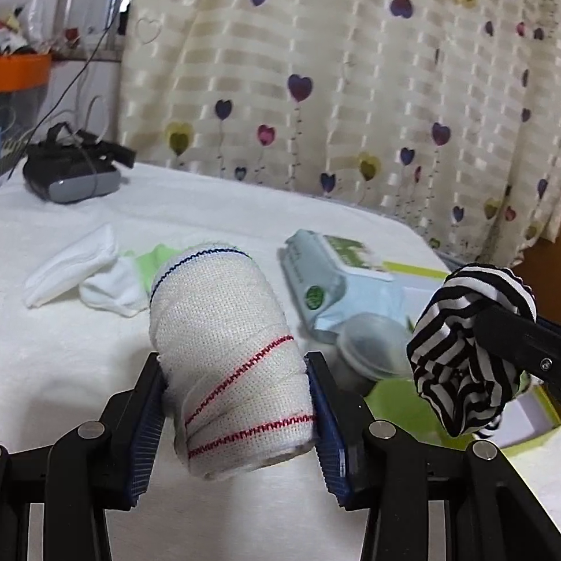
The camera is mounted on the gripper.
| the white bandage roll at column 238, row 396 aperture needed | 4 cm |
| depth of the white bandage roll at column 238, row 396 | 9 cm |
